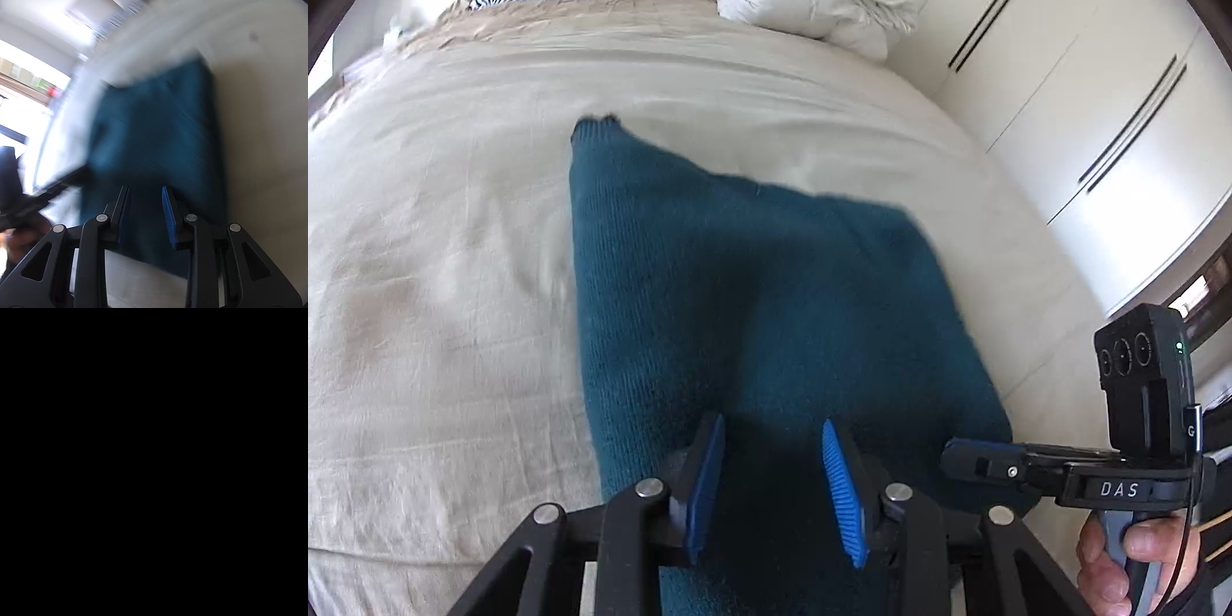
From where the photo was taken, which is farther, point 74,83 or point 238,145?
point 74,83

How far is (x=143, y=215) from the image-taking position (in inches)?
5.80

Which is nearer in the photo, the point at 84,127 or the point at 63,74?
the point at 84,127

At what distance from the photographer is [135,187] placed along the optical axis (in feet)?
0.53

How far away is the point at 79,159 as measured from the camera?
1.067ft

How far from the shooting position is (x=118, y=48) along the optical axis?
496 millimetres

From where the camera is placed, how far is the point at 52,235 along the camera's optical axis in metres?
0.06

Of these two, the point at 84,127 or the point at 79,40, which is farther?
the point at 79,40

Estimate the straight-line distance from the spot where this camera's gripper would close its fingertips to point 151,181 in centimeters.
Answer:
2.4

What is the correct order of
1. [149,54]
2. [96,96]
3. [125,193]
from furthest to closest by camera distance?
[96,96]
[149,54]
[125,193]

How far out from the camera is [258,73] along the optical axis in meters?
0.14

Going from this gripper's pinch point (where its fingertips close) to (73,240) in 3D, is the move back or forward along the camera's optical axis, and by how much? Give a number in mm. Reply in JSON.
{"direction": "back", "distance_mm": 66}

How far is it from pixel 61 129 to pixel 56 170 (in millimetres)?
209

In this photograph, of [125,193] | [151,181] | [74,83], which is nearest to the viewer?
[125,193]

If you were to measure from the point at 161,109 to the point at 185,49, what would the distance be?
176mm

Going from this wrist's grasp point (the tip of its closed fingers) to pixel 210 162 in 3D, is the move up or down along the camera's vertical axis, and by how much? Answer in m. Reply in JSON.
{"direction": "up", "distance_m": 0.029}

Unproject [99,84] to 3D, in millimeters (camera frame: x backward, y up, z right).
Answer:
(-426, 236, -181)

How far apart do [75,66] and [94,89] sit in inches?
72.83

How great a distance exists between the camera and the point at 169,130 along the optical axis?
0.517 feet

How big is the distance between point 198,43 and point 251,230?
0.31 metres

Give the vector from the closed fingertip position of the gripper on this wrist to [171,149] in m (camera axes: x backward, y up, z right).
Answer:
(-0.020, 0.041, 0.023)

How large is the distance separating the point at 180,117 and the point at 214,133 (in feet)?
0.13

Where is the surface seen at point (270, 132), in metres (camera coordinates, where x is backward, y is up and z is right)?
(-0.117, 0.022, 0.125)

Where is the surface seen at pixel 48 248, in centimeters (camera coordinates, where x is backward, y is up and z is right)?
(-5.0, -5.2, -5.7)

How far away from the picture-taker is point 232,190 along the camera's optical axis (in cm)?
12.7

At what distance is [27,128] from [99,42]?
1956 millimetres

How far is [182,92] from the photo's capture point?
16.3 cm
